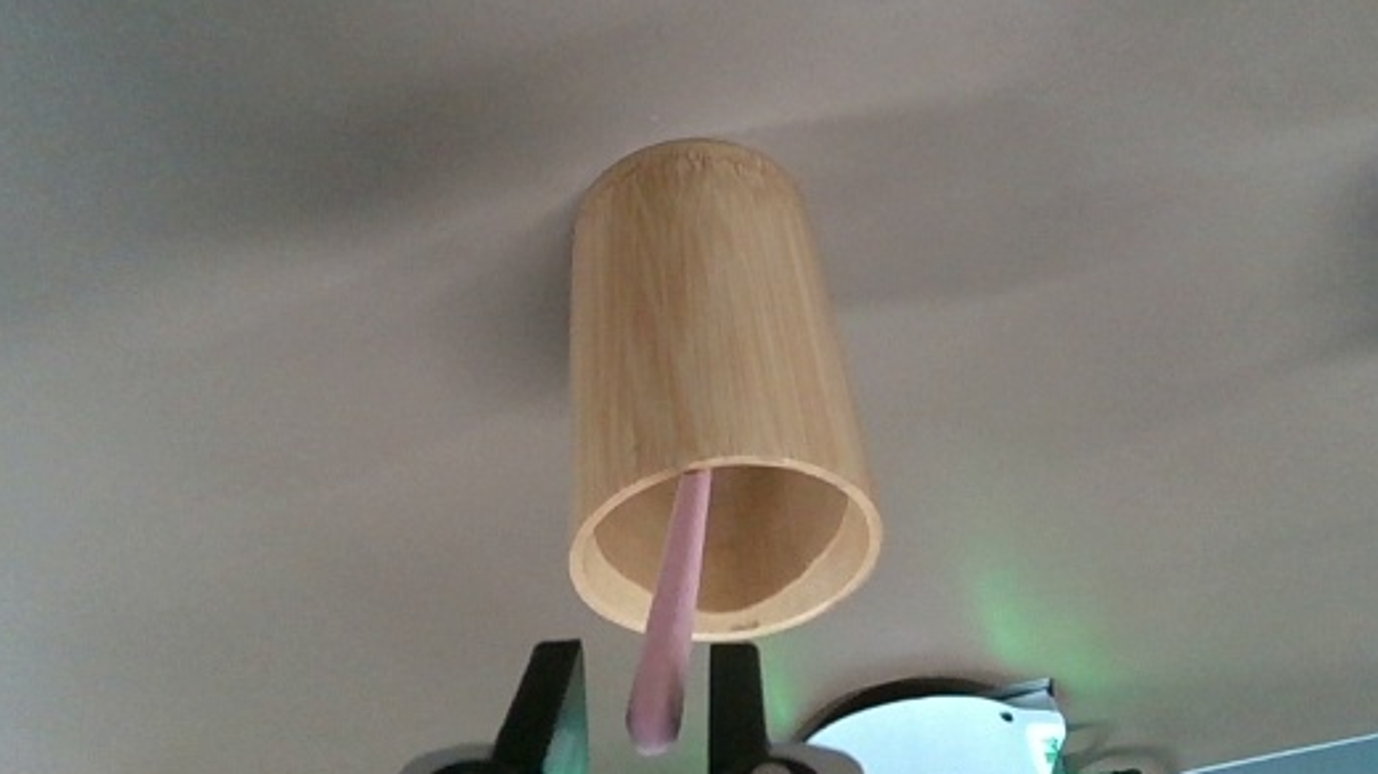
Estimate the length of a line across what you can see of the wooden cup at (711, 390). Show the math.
Actual size ≈ 7.4 cm
Edges: (572, 389), (848, 392)
Size in the image = √((848 − 572)² + (392 − 389)²) = 276 px
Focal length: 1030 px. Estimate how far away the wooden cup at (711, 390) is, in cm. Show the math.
Depth = focal length × actual size ÷ size in the image = 1030 × 7.4 ÷ 276 = 27.6 cm
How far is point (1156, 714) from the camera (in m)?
0.671
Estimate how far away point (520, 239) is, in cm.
34.4
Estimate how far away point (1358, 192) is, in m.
0.363
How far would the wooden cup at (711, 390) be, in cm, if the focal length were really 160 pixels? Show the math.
Depth = focal length × actual size ÷ size in the image = 160 × 7.4 ÷ 276 = 4.3 cm
